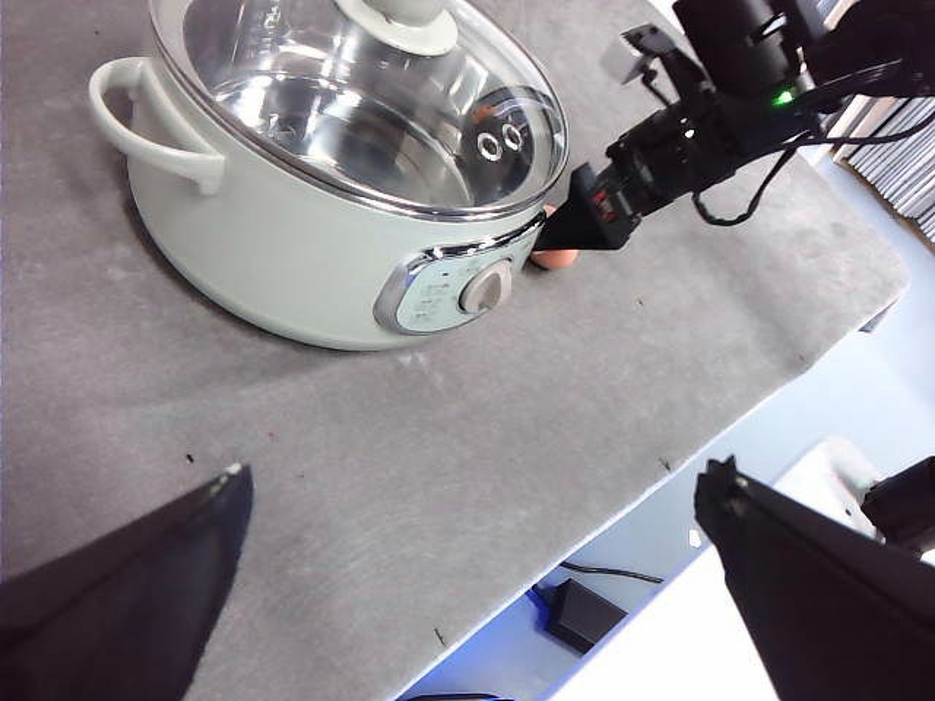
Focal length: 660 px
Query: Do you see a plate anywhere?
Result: No.
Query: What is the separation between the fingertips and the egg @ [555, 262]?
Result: About 42.6 cm.
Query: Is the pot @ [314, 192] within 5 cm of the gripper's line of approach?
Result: No.
